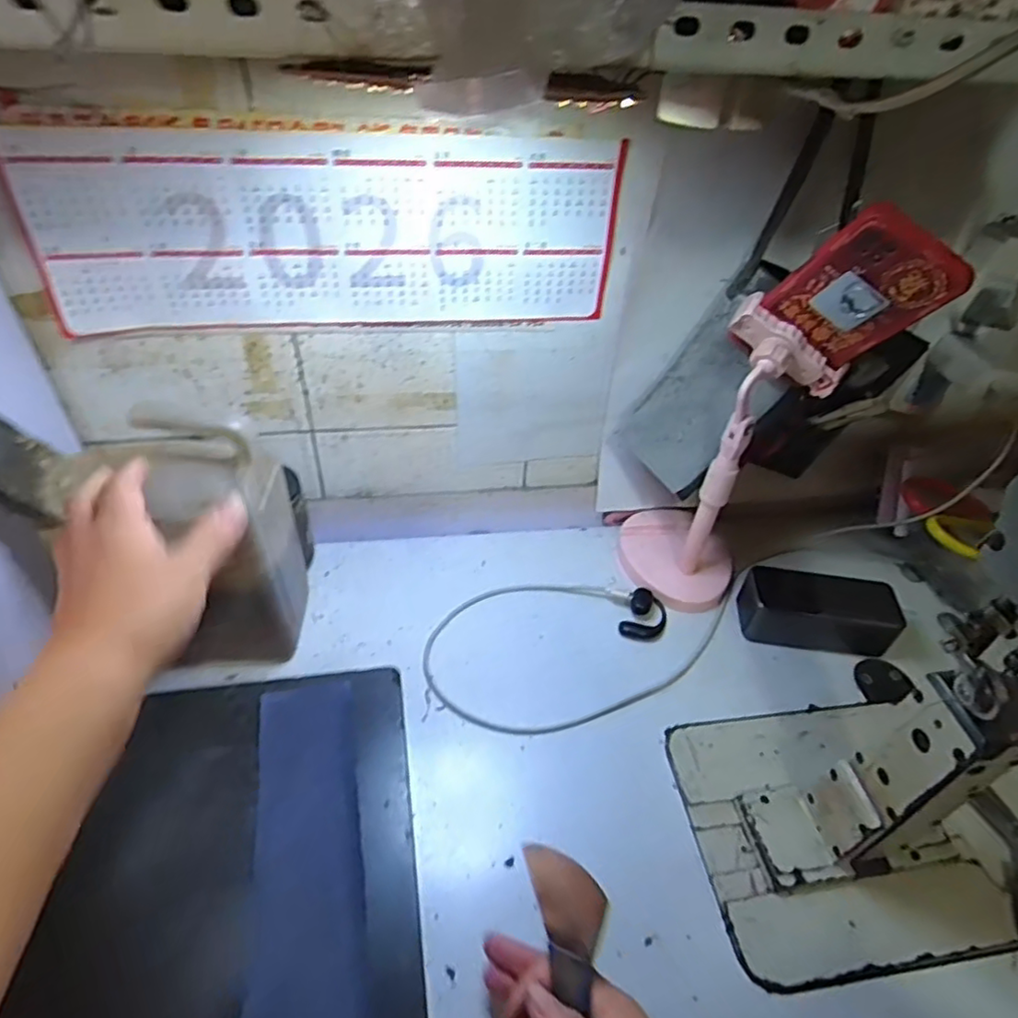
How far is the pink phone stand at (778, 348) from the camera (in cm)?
56.7
